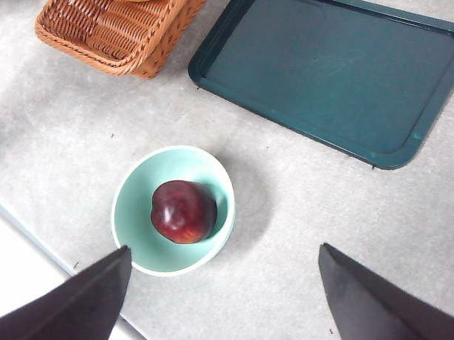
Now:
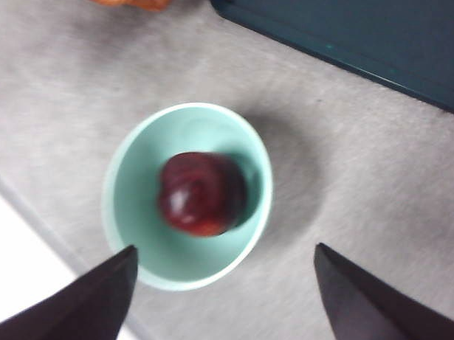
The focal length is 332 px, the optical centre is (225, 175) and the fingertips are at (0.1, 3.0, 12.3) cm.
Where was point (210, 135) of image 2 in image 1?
[189, 169]
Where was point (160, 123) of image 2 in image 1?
[153, 160]
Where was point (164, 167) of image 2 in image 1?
[157, 190]
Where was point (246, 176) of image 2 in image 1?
[216, 199]
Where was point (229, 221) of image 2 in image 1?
[204, 231]
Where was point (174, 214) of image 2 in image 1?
[164, 223]
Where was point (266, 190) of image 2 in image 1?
[231, 209]
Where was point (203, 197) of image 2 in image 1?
[185, 212]
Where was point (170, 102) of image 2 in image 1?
[157, 145]
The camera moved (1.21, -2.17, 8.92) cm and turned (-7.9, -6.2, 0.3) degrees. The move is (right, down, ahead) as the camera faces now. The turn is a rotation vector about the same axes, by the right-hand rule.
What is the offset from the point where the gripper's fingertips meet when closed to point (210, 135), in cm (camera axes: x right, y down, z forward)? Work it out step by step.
Match in image 1: (189, 169)
Lens distortion: small
With the camera's turn undone = (189, 169) rotated by (7.9, 6.2, -0.3) degrees = (225, 123)
Disparity in x = 225 - 210 = 15 px
Pixels from centre = 225 - 225 = 0 px
Depth = (focal length * move right - pixels from centre * move ahead) / disparity = (332 * 1.21 - 0 * 8.92) / 15 = (401.72 - 0) / 15 = 401.72 / 15 = 26.8 cm
Right of the camera = (x - centre x) * depth / focal length = (210 - 225) * 26.8 / 332 = -1.2 cm
Down from the camera = (y - centre y) * depth / focal length = (135 - 175) * 26.8 / 332 = -3.2 cm
From the fingertips = (right, down, depth) - fingertips = (-1.2, -3.2, 26.8) - (0.1, 3.0, 12.3) = (-1.3, -6.2, 14.5) cm
Would closing now pinch that exact spot? no
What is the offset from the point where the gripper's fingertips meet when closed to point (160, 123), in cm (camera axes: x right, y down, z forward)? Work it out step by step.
Match in image 1: (153, 160)
Lens distortion: small
With the camera's turn undone = (153, 160) rotated by (7.9, 6.2, -0.3) degrees = (189, 114)
Disparity in x = 189 - 160 = 29 px
Pixels from centre = 189 - 225 = -36 px
Depth = (focal length * move right - pixels from centre * move ahead) / disparity = (332 * 1.21 - (-36) * 8.92) / 29 = (401.72 - (-321.12)) / 29 = 722.84 / 29 = 24.9 cm
Right of the camera = (x - centre x) * depth / focal length = (160 - 225) * 24.9 / 332 = -4.9 cm
Down from the camera = (y - centre y) * depth / focal length = (123 - 175) * 24.9 / 332 = -3.9 cm
From the fingertips = (right, down, depth) - fingertips = (-4.9, -3.9, 24.9) - (0.1, 3.0, 12.3) = (-5.0, -6.9, 12.6) cm
Would closing now pinch that exact spot? no
